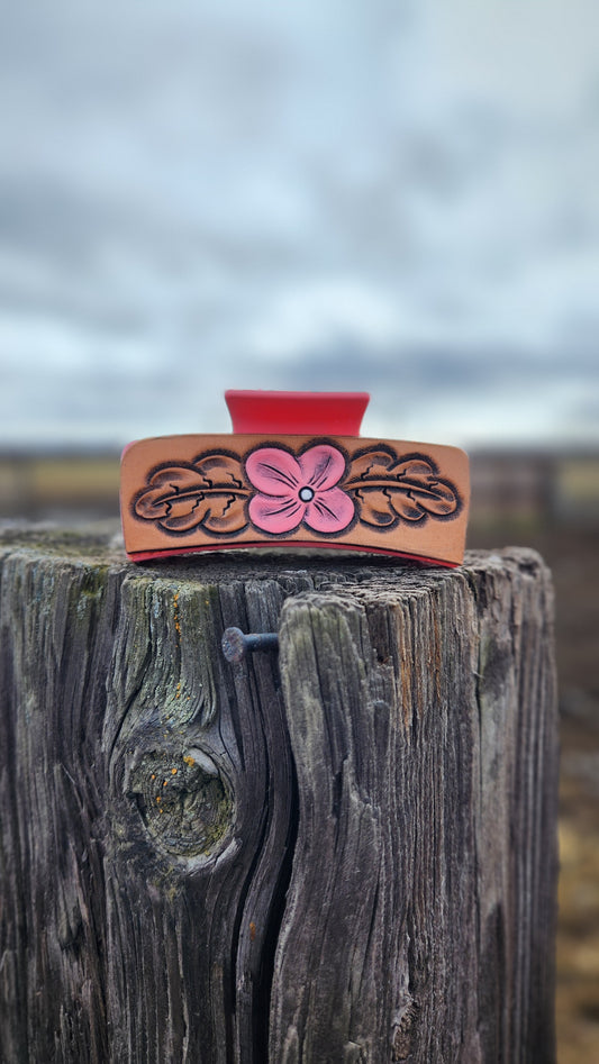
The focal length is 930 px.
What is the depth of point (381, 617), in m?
0.23
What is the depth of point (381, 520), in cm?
27.3
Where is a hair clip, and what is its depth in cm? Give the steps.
Position in the image: (296, 485)
Edge pixels: (124, 482), (468, 489)
Apparent size = sqrt((468 - 124)^2 + (489 - 482)^2) = 344 px
Physical size ≈ 10.1 cm
Distance = focal length * physical size / apparent size = 930 * 10.1 / 344 = 27.3 cm
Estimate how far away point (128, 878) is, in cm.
23.5
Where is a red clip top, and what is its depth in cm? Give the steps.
Position in the image: (297, 412)
Edge pixels: (229, 411), (363, 414)
Apparent size = sqrt((363 - 229)^2 + (414 - 411)^2) = 134 px
Physical size ≈ 4.0 cm
Distance = focal length * physical size / apparent size = 930 * 4.0 / 134 = 27.8 cm
